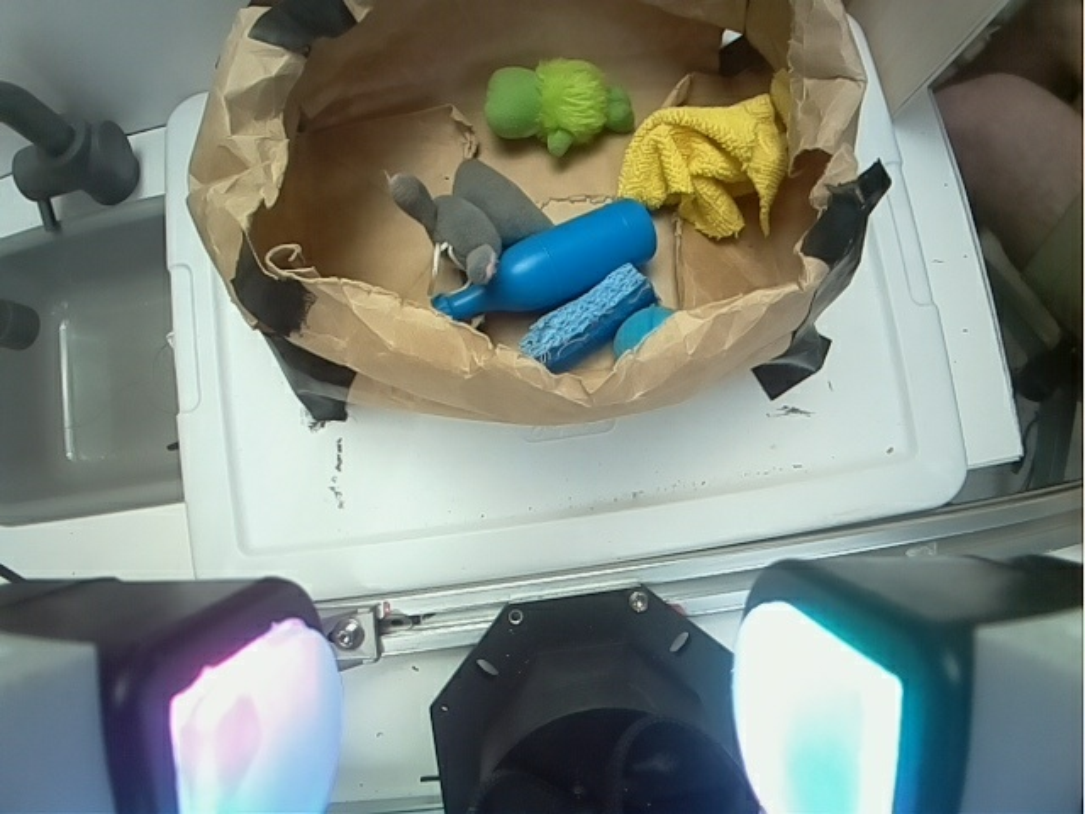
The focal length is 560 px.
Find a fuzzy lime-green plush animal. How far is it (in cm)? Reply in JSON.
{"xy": [560, 102], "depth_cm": 26.9}
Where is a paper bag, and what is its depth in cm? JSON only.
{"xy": [261, 195], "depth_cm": 19.3}
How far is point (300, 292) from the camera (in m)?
0.184
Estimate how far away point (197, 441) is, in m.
0.295
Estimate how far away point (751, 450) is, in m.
0.285
